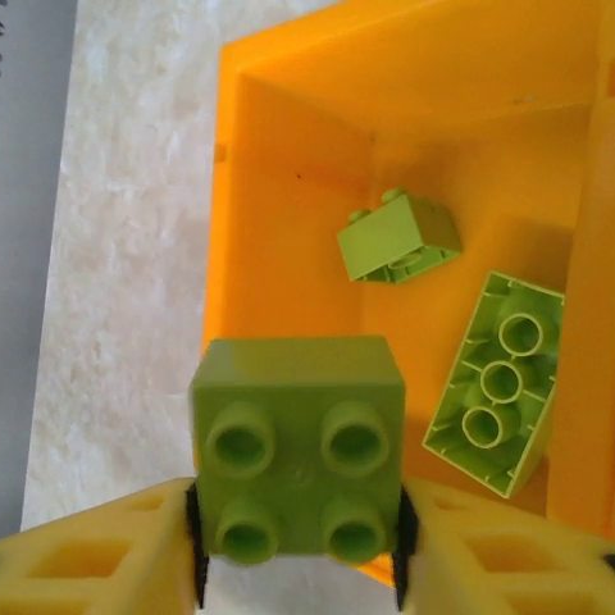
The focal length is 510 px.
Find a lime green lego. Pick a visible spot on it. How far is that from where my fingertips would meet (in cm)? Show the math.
Where the fingertips would meet: pixel (299, 503), depth ≈ 9.3 cm
Lime green lego: pixel (297, 419), depth ≈ 7.6 cm
Forward = object depth - fingertip depth = 7.6 - 9.3 = -1.7 cm
Right of the fingertips ≈ 0.0 cm
Down from the fingertips ≈ -1.9 cm
Distance = √(forward² + right² + down²) = √((-1.7)² + 0.0² + (-1.9)²) = 2.5 cm
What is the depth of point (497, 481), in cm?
15.7
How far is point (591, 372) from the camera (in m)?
0.10
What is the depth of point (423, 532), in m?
0.07
